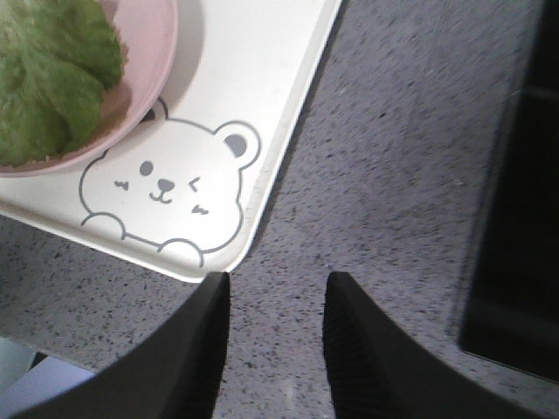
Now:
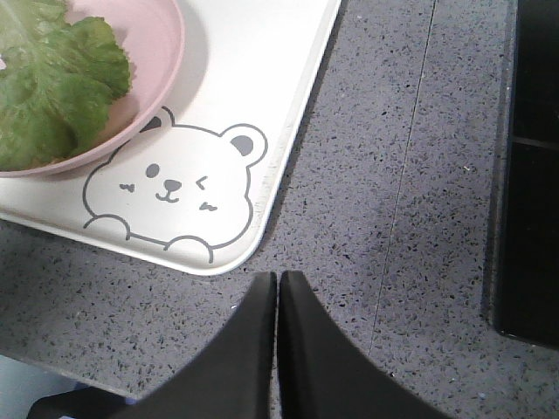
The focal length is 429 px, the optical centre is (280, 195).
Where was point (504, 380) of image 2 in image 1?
hidden
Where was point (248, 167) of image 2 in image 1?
[240, 169]
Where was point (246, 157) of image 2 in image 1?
[239, 159]
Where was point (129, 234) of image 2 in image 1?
[125, 234]
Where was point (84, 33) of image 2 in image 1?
[71, 10]
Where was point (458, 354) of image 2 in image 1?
hidden
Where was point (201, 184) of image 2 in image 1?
[194, 186]
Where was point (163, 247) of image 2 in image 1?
[157, 249]
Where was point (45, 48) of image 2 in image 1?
[32, 30]
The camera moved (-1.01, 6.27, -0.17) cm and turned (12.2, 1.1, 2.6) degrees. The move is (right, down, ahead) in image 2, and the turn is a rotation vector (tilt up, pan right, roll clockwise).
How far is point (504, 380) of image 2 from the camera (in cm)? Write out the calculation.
Same point in image 1: hidden, so can't triangulate
Depth by eye ≈ 22.1 cm
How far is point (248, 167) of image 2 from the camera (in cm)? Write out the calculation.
Same point in image 1: (240, 169)
Lens distortion: small
Corrected for the turn = (240, 169) rotated by (-12.2, -1.1, -2.6) degrees = (232, 263)
Shift in y = 263 − 167 = 96 px
Pixels from centre = 263 − 195 = 68 px
Depth = (focal length × move down − pixels from centre × move ahead) ÷ shift = (429 × 6.27 − 68 × (-0.17)) ÷ 96 = (2689.83 − (-11.56)) ÷ 96 = 2701.39 ÷ 96 = 28.1 cm
